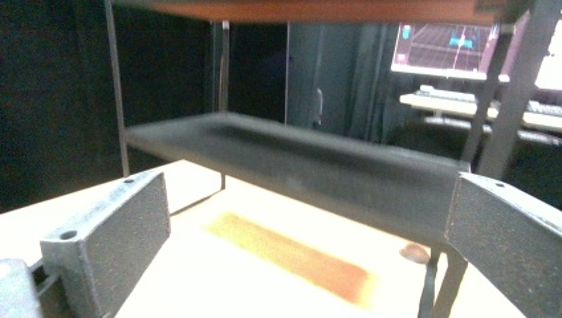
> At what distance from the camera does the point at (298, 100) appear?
Close to 1.884 meters.
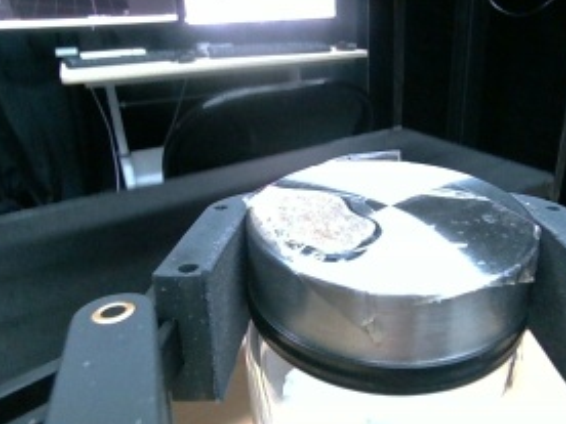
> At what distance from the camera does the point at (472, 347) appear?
Close to 0.066 meters.
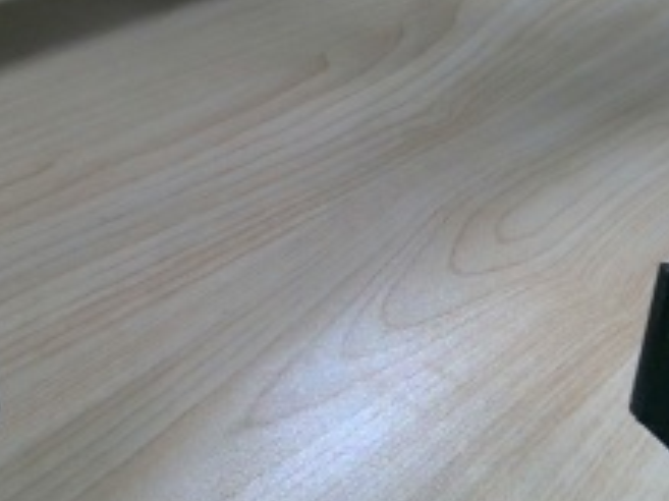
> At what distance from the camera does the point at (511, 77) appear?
Close to 0.255 meters.
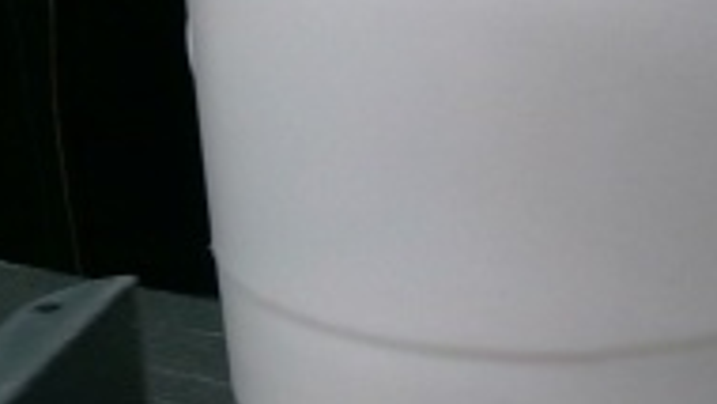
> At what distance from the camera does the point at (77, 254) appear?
Close to 1.250 meters.
